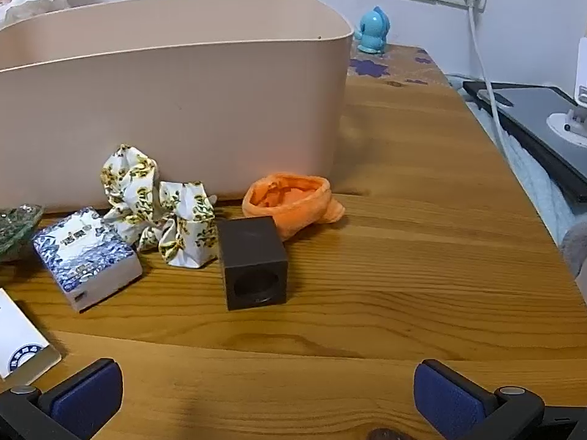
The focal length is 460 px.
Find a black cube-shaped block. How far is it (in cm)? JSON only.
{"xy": [251, 249], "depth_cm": 23.4}
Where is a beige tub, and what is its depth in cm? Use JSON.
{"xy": [228, 89], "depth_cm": 24.6}
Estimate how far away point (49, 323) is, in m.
0.232
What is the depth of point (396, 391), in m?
0.206
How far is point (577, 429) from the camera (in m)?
0.067
